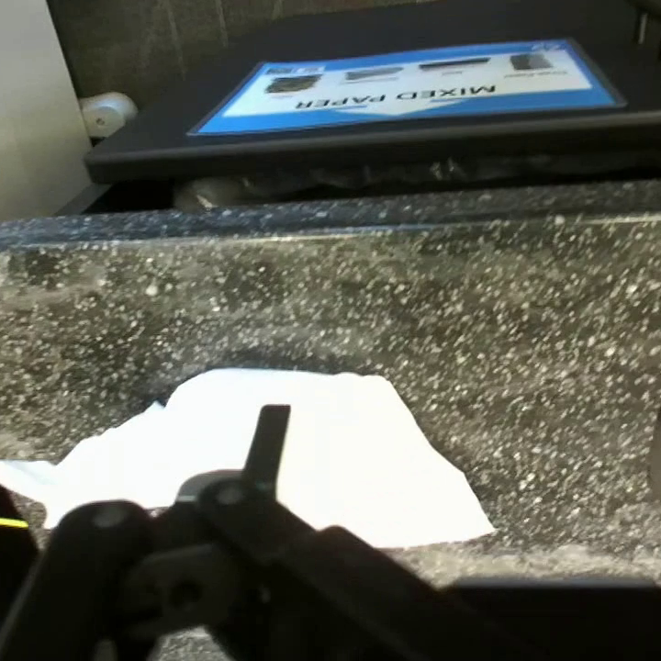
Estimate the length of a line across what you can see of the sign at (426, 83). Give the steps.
Physical size ≈ 28.6 cm
Opposite edges: (229, 98), (596, 72)
Size in the image = √((596 − 229)² + (98 − 72)²) = 368 px
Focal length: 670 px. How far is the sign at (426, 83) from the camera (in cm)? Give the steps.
Depth = focal length × physical size ÷ size in the image = 670 × 28.6 ÷ 368 = 52.1 cm
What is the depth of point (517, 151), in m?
0.436
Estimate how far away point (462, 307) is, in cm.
29.0
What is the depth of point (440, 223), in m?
0.273
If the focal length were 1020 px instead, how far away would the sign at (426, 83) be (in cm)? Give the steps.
Depth = focal length × physical size ÷ size in the image = 1020 × 28.6 ÷ 368 = 79.3 cm
